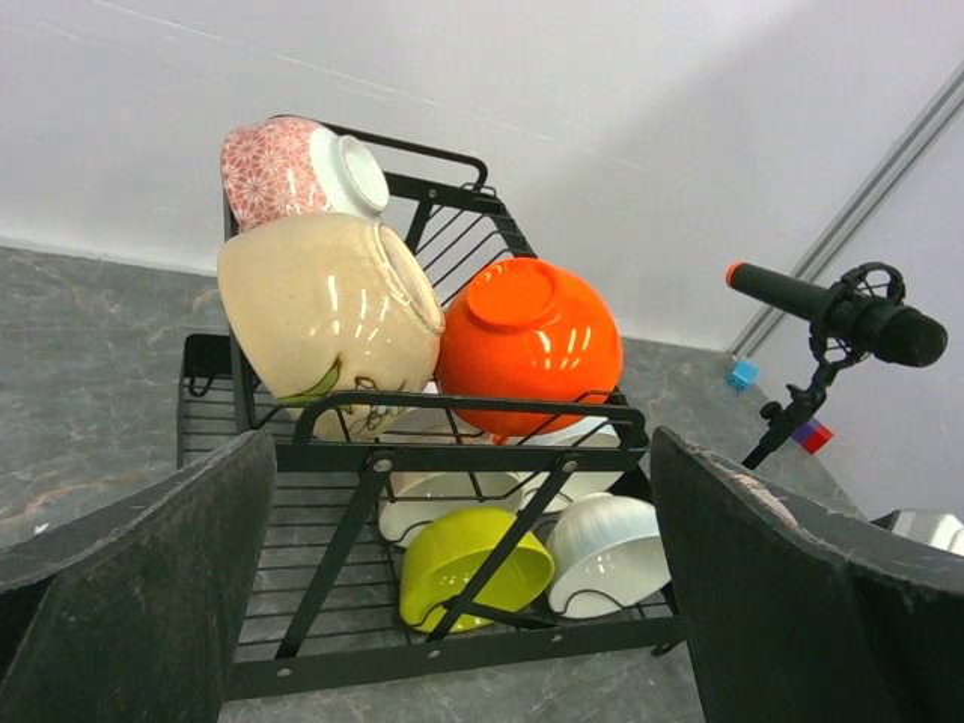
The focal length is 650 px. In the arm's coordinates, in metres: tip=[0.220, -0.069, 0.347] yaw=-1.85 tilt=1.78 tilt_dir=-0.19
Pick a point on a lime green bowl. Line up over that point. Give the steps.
Lime green bowl: at (451, 549)
Going straight down, the gripper lands: below the picture
Gap right in the picture ~ 0.085 m
Gap up in the picture ~ 0.161 m
Picture right, in the arm's axes = (cos(yaw), sin(yaw)) = (cos(-1.85), sin(-1.85)) = (-0.276, -0.961)
Picture up, in the arm's axes = (-sin(yaw), cos(yaw)) = (0.961, -0.276)
Move = gap right * picture right + gap up * picture up = 0.085 * (-0.276, -0.961) + 0.161 * (0.961, -0.276) = (0.131, -0.126) m
Goal = tip + move = (0.220, -0.069) + (0.131, -0.126) = (0.351, -0.195) m
Distance to move = sqrt(0.131**2 + (-0.126)**2) = 0.182 m
Already lined up (within 0.02 m)? 0.182 >= 0.02, so no
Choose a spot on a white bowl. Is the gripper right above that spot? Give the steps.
White bowl: at (615, 523)
Going straight down, the gripper lands: below the picture
Gap right in the picture ~ 0.206 m
Gap up in the picture ~ 0.202 m
Picture right, in the arm's axes = (cos(yaw), sin(yaw)) = (cos(-1.85), sin(-1.85)) = (-0.276, -0.961)
Picture up, in the arm's axes = (-sin(yaw), cos(yaw)) = (0.961, -0.276)
Move = gap right * picture right + gap up * picture up = 0.206 * (-0.276, -0.961) + 0.202 * (0.961, -0.276) = (0.137, -0.254) m
Goal = tip + move = (0.220, -0.069) + (0.137, -0.254) = (0.357, -0.323) m
Distance to move = sqrt(0.137**2 + (-0.254)**2) = 0.289 m
Lined up (within 0.02 m)? 0.289 >= 0.02, so no
